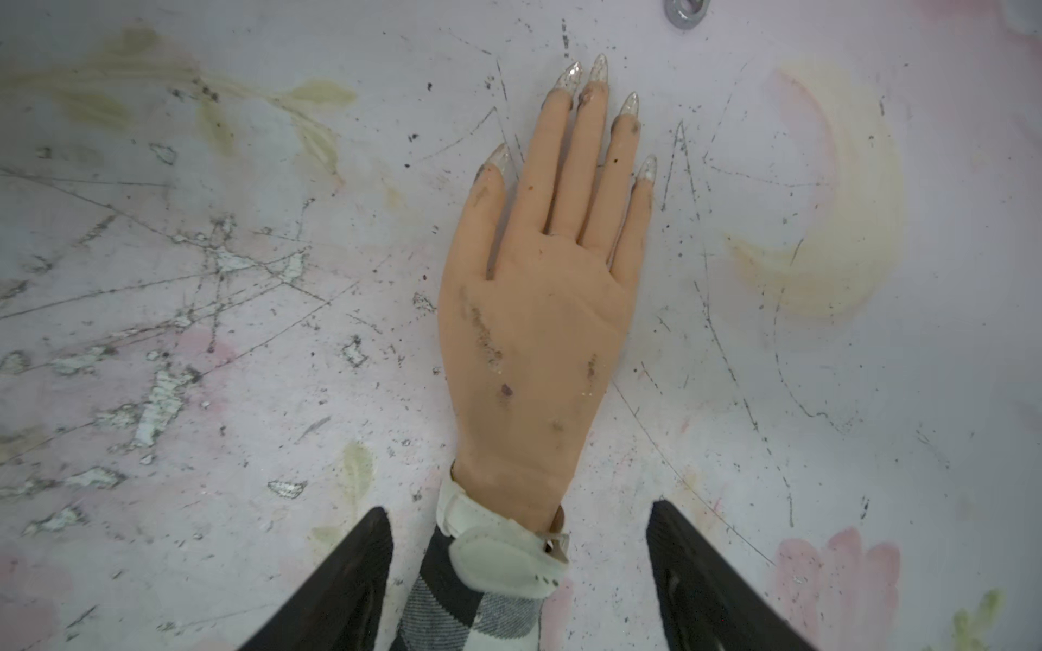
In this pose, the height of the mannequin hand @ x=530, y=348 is 4.5 cm.
